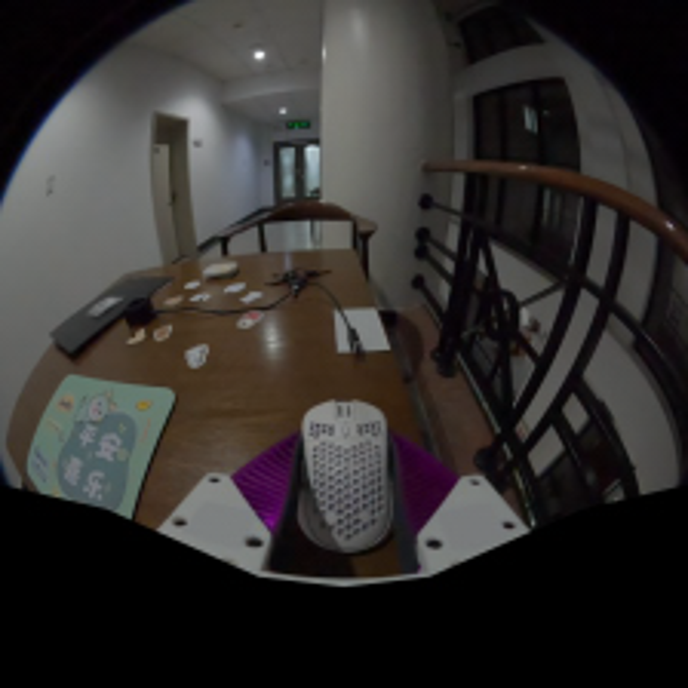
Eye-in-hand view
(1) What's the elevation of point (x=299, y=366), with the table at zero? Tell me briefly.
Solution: It's 0 millimeters up.
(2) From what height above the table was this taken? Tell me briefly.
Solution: It's 185 millimeters up.
